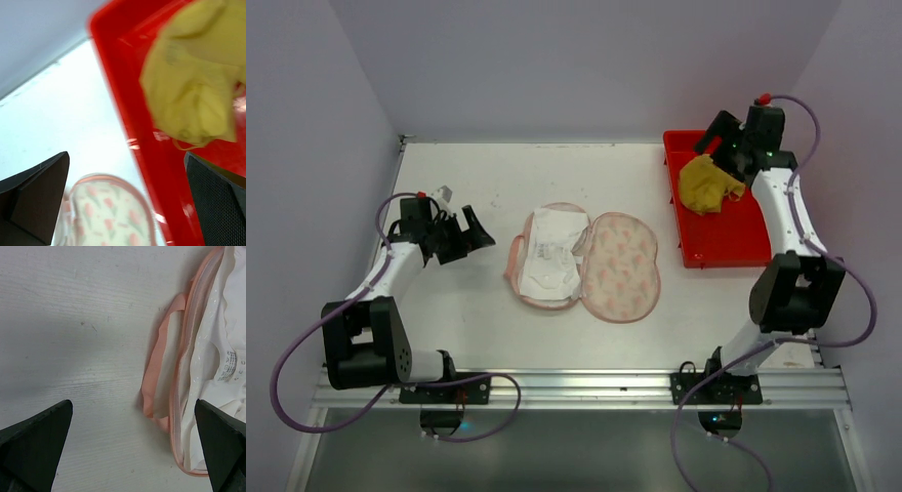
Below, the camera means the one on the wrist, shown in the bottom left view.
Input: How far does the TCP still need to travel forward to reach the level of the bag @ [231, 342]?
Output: 4.8 in
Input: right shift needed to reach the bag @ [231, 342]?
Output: yes
